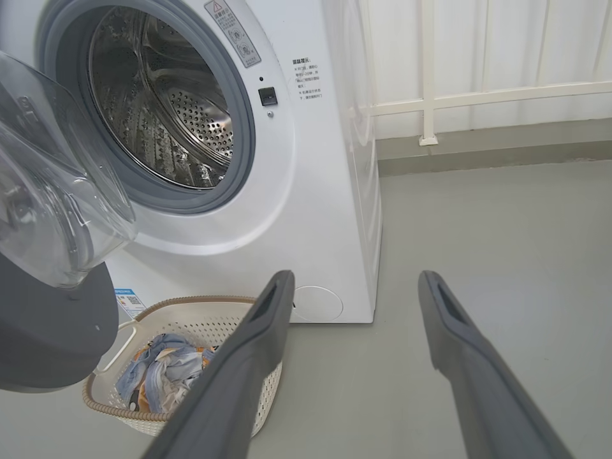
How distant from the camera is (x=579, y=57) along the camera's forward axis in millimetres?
881

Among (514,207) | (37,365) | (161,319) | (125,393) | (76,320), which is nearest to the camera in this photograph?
(37,365)

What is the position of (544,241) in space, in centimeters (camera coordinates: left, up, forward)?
(-56.3, -3.0, 68.4)

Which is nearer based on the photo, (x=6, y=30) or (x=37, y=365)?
(x=37, y=365)

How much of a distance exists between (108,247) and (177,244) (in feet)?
0.901

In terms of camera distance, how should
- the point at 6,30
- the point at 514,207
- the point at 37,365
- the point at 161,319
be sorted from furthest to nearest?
the point at 514,207 → the point at 161,319 → the point at 6,30 → the point at 37,365

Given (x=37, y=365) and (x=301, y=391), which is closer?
(x=37, y=365)

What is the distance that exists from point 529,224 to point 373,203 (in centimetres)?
43.5

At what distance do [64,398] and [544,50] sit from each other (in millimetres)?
1517

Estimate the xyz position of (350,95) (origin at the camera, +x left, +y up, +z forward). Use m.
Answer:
(-0.063, 0.192, 0.447)

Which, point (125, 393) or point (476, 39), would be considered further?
point (476, 39)

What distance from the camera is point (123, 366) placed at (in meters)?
0.563

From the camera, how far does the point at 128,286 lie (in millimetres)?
697

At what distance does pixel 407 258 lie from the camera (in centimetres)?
75.7

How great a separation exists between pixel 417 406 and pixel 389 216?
567 millimetres

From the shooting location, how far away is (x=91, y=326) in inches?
11.44

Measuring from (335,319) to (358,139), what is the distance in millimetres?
338

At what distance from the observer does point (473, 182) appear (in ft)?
3.251

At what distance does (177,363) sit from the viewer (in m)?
0.572

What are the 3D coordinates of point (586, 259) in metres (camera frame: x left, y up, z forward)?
(-0.606, -0.065, 0.609)

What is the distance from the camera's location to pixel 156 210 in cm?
56.5

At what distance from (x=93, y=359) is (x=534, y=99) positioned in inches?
54.58

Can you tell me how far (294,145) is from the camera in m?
0.431
